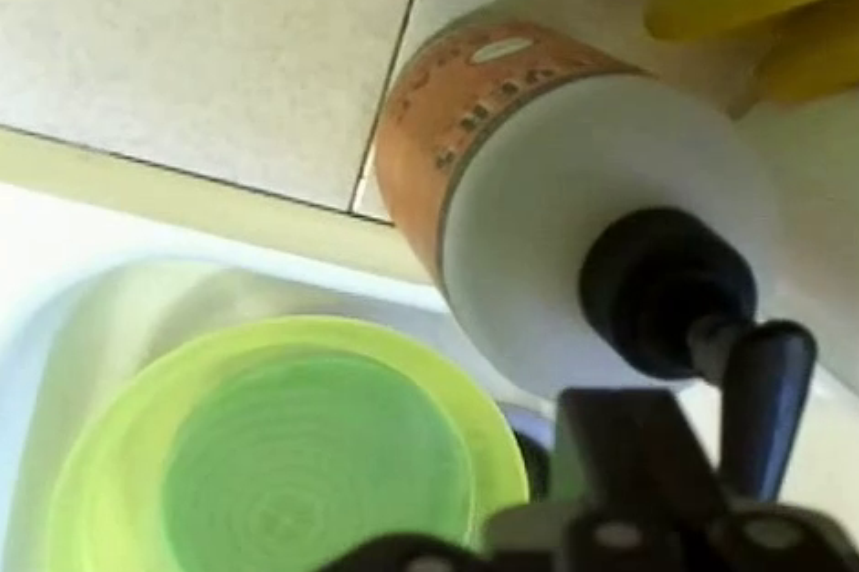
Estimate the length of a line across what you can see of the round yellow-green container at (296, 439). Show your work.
Actual span ≈ 17.2 cm
Edges: (47, 556), (475, 386)
Apparent span = √((475 - 47)² + (556 - 386)²) = 461 px
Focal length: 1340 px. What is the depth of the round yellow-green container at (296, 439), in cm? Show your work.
Depth = focal length · actual span / apparent span = 1340 · 17.2 / 461 = 50.0 cm
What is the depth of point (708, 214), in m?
0.24
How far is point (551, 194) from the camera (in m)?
0.25
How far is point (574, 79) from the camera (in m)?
0.26
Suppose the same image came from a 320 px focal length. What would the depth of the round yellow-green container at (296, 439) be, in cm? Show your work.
Depth = focal length · actual span / apparent span = 320 · 17.2 / 461 = 11.9 cm
